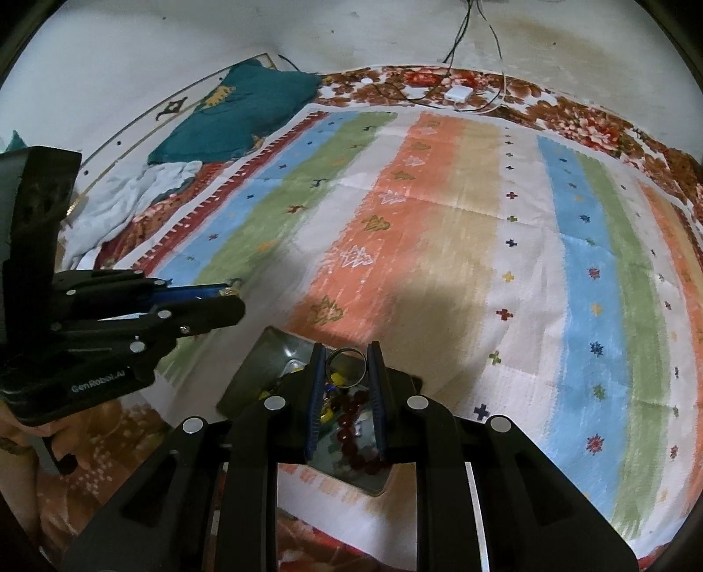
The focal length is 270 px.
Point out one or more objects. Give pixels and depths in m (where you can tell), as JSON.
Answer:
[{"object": "thin metal ring", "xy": [347, 372]}, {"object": "dark red bead bracelet", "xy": [352, 423]}, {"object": "teal pillow", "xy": [246, 114], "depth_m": 0.634}]

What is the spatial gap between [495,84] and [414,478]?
3.512 feet

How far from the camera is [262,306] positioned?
0.32 meters

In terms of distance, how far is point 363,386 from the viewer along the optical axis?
23.4cm

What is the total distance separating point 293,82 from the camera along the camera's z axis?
2.493 feet

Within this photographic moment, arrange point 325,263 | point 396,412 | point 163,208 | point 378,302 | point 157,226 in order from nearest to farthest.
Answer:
point 396,412 → point 378,302 → point 325,263 → point 157,226 → point 163,208

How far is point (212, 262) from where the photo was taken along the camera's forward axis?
0.39m

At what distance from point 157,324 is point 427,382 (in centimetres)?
22.4

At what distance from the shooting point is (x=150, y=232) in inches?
18.16

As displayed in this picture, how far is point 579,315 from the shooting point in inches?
9.35

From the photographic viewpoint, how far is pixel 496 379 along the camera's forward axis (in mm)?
220

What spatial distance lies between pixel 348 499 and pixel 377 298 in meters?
0.21

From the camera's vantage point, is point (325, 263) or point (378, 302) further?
point (325, 263)

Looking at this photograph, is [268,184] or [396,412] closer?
[396,412]

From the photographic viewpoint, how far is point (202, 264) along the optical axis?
0.39m

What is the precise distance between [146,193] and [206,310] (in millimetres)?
698

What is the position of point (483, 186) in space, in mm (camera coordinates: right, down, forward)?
(227, -172, 396)

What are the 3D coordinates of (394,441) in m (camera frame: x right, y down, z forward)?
(0.013, 0.044, 0.069)
